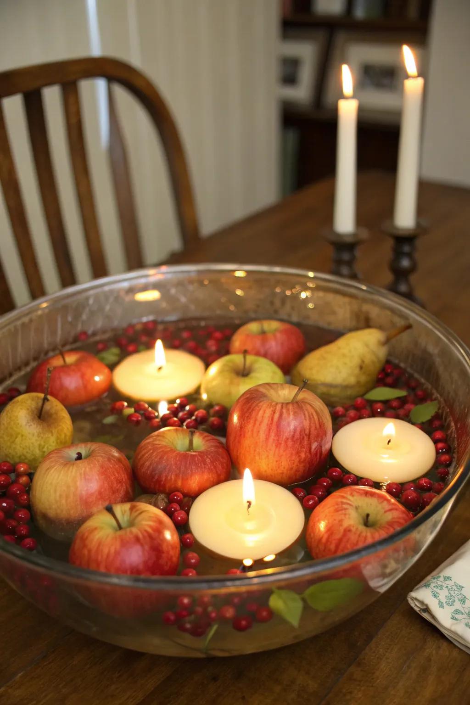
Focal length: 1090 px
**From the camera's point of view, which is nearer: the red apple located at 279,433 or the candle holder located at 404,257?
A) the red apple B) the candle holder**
A) the red apple

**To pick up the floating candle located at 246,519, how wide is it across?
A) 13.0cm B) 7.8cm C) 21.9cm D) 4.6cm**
B) 7.8cm

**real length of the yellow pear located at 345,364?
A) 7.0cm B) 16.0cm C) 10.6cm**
C) 10.6cm

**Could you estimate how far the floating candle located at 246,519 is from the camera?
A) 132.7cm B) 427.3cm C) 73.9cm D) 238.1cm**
C) 73.9cm

